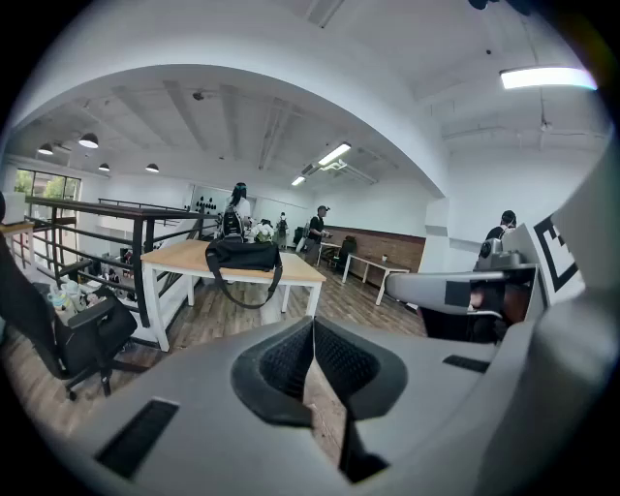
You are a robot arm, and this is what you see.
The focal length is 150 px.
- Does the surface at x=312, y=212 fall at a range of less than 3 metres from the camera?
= no
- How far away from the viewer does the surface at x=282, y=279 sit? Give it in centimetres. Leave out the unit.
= 88.8
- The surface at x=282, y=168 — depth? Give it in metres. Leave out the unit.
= 5.481
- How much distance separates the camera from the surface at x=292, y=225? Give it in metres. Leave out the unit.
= 6.275
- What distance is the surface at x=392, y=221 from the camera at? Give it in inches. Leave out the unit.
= 122.1
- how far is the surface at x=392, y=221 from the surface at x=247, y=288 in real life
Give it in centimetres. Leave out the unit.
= 327.9
